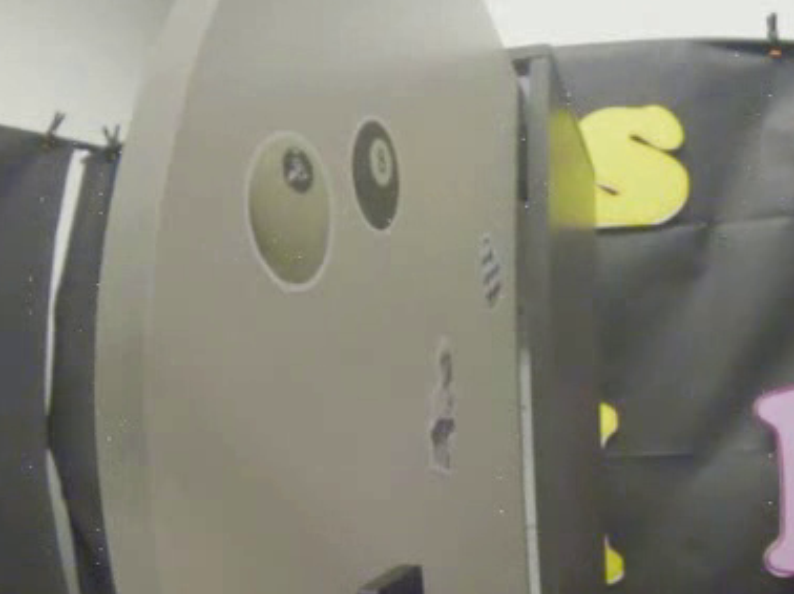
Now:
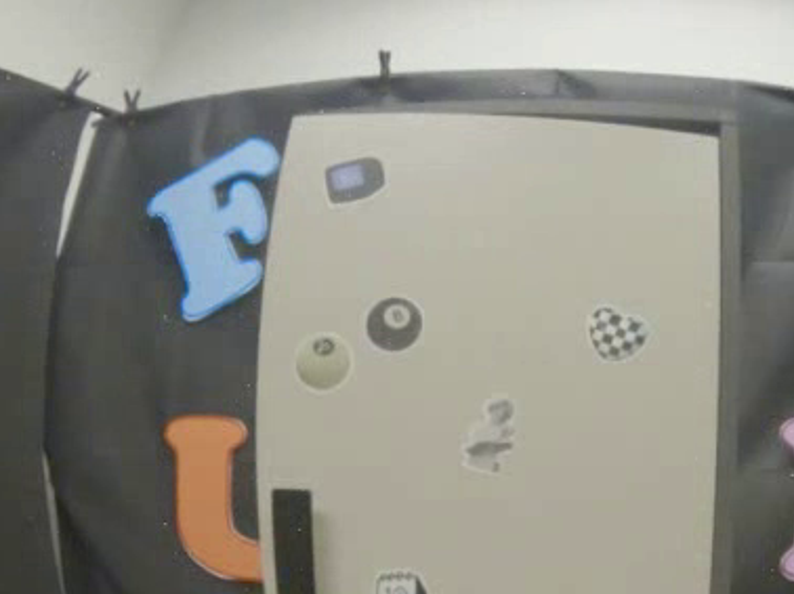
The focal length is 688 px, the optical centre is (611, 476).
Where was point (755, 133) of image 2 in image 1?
[705, 86]
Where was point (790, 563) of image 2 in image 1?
[776, 557]
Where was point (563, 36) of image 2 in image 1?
[509, 19]
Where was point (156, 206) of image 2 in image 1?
hidden
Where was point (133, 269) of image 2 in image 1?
hidden
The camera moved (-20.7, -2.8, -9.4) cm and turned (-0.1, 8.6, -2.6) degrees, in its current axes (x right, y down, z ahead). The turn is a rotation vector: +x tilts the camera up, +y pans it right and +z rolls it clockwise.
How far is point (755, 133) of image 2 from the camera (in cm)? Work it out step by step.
Same point in image 1: (705, 86)
Lens distortion: too large to triangulate
Depth: about 108.6 cm
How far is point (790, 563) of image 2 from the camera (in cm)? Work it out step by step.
Same point in image 1: (776, 557)
Lens distortion: too large to triangulate
Depth: about 112.4 cm
